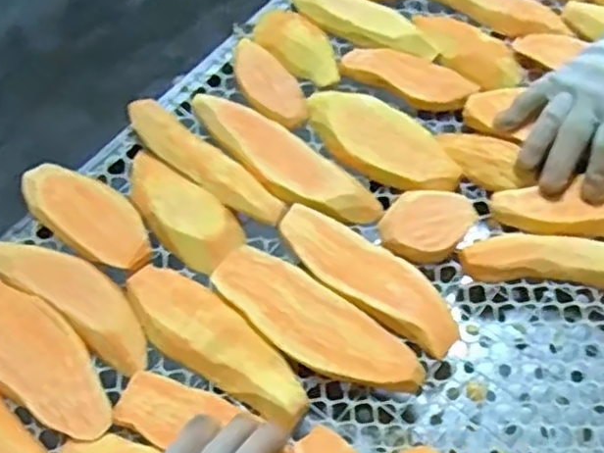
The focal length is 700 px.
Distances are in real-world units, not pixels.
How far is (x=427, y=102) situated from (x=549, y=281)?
197 millimetres

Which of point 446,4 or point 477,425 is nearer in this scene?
point 477,425

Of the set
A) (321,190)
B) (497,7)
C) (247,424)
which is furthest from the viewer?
(497,7)

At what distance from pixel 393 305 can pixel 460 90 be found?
221 millimetres

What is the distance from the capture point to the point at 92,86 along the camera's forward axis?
6.361ft

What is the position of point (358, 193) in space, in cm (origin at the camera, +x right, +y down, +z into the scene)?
(4.9, -2.7, 59.9)

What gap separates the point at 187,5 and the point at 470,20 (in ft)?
4.601

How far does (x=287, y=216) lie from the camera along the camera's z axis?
0.594m

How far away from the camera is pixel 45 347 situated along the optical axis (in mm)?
541

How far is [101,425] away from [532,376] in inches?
13.16

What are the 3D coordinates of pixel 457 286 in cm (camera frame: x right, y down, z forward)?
(12.9, 5.0, 56.7)

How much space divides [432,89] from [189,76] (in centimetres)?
22.3

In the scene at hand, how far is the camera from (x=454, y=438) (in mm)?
534

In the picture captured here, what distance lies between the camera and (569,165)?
0.583m

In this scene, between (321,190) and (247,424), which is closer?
(247,424)

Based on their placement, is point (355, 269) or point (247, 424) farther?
point (355, 269)

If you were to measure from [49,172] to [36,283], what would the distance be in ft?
0.333

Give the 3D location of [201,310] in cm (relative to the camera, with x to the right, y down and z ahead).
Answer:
(-7.7, 6.6, 54.9)

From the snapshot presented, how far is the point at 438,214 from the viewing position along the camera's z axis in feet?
1.929

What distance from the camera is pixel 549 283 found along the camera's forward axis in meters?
0.562

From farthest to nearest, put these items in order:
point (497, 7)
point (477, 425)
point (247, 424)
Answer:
point (497, 7), point (477, 425), point (247, 424)

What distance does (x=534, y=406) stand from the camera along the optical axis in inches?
21.14

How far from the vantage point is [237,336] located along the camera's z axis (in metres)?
0.543
